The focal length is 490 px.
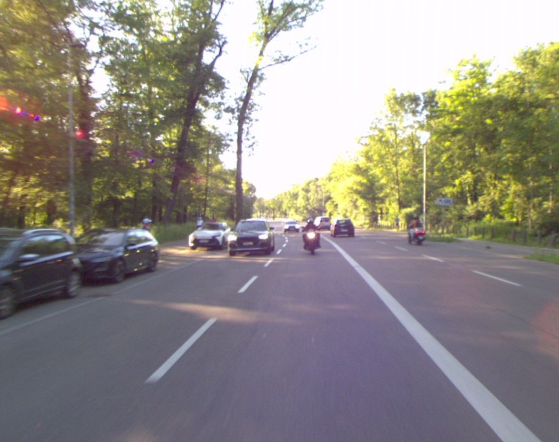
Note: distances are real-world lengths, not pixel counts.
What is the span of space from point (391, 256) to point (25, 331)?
47.2ft

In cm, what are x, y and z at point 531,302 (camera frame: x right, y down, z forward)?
(477, 151, 879)

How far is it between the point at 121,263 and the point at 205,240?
12.8 meters

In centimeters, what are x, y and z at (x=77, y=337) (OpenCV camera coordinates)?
(-306, 178, 770)

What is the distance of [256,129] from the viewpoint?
43278 mm

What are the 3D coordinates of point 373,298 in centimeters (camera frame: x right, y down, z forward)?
(198, 158, 982)

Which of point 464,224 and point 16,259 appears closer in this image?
point 16,259

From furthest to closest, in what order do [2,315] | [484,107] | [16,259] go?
[484,107] > [16,259] > [2,315]

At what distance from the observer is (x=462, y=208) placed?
44.9 meters

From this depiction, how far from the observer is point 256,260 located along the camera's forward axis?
19890 mm

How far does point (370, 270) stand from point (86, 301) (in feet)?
26.5

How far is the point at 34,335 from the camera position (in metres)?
7.93

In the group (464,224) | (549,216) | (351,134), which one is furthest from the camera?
(351,134)

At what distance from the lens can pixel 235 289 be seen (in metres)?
12.0

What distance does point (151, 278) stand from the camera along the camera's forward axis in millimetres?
15343

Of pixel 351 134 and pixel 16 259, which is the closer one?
pixel 16 259

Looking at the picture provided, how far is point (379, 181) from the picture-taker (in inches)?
2337

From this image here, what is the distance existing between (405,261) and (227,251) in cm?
1152

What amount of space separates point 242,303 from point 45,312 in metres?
3.85

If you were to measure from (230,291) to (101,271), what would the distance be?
345 centimetres

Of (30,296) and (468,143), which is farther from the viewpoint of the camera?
(468,143)

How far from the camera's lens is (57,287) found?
10.2 m

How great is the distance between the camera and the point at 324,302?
9.49 meters
